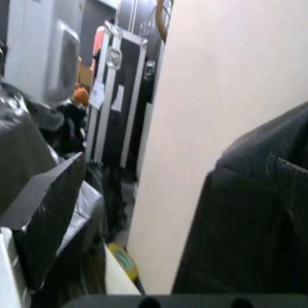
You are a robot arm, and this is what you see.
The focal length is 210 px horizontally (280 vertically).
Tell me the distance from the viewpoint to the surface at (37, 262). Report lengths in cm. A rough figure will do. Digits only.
8

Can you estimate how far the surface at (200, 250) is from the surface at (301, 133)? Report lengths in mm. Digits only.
176

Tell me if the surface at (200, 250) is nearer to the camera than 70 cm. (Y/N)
Y

